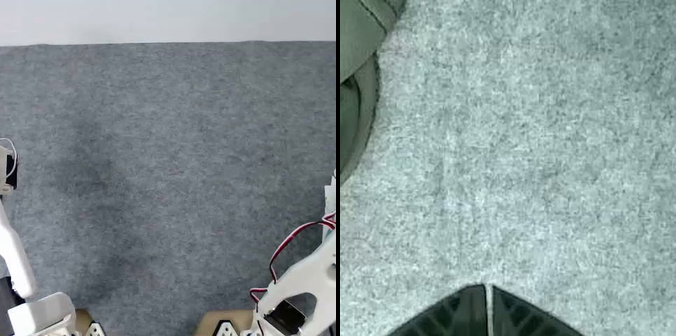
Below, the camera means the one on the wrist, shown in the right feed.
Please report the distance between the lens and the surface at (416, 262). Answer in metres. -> Roughly 0.222 metres.
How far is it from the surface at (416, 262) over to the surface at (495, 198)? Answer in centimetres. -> Roughly 3.9 centimetres.
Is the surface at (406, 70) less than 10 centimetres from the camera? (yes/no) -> No.
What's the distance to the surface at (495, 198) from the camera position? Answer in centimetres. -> Roughly 21.6 centimetres.
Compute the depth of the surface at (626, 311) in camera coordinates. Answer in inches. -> Roughly 9.2 inches.
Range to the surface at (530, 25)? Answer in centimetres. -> Roughly 19.8 centimetres.
